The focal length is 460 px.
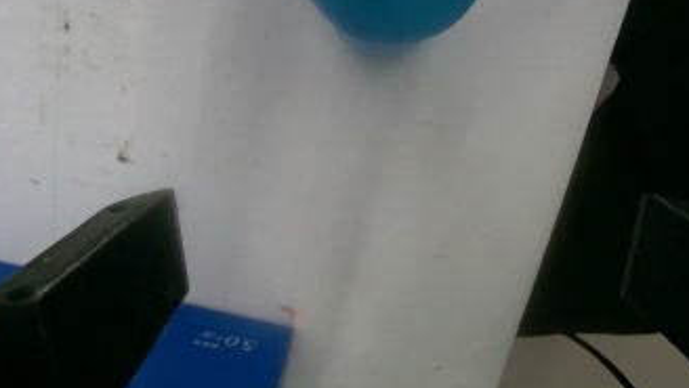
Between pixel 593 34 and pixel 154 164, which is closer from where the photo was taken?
pixel 593 34

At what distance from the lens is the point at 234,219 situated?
27.5cm

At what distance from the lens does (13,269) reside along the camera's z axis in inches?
11.16

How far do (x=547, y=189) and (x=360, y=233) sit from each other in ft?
0.37

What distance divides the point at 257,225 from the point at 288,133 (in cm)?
5.9

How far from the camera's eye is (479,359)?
291mm

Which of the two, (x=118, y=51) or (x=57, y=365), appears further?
(x=118, y=51)

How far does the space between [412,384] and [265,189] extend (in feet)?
0.53

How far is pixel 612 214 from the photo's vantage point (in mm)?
360

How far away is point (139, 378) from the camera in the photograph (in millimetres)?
225

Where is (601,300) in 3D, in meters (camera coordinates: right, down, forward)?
(0.224, 0.093, 0.389)

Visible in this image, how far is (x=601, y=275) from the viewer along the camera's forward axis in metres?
0.38

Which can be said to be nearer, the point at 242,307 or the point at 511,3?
the point at 511,3

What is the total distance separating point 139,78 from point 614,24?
259 millimetres

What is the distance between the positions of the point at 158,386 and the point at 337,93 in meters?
0.17

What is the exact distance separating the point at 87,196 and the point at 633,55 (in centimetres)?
39.9

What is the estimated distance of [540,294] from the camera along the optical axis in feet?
1.27

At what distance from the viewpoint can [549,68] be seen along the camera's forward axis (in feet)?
0.79

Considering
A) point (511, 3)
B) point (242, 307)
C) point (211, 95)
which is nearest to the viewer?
point (511, 3)

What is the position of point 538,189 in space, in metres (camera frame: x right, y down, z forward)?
(0.112, -0.002, 0.260)

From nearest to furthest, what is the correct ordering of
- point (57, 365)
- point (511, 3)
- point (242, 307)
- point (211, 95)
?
point (57, 365) < point (511, 3) < point (211, 95) < point (242, 307)

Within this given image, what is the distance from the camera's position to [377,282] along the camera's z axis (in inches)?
11.05

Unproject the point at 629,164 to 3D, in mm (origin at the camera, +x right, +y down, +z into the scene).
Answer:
(223, -23, 349)
